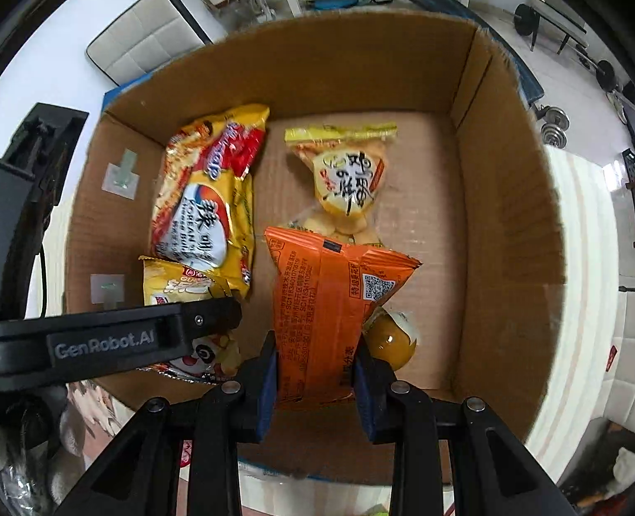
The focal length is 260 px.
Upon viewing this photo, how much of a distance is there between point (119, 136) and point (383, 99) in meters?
0.26

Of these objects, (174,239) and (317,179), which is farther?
(174,239)

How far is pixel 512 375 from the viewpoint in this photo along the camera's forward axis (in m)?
0.09

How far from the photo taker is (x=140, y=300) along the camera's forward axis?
0.24 m

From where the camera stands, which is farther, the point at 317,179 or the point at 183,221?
the point at 183,221

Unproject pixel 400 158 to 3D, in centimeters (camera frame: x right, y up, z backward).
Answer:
(6.7, 8.1, -18.9)

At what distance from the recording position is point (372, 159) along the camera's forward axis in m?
0.16

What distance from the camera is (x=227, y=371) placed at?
0.549 ft

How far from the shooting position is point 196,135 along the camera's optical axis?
0.674 ft

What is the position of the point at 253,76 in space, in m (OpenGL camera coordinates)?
(-0.049, 0.142, -0.158)

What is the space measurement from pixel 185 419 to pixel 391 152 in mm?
213

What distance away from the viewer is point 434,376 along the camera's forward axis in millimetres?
175

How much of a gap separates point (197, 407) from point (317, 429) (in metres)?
0.08

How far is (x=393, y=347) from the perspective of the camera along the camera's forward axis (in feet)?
0.44

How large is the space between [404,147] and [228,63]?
0.15 m

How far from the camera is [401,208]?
0.19 metres
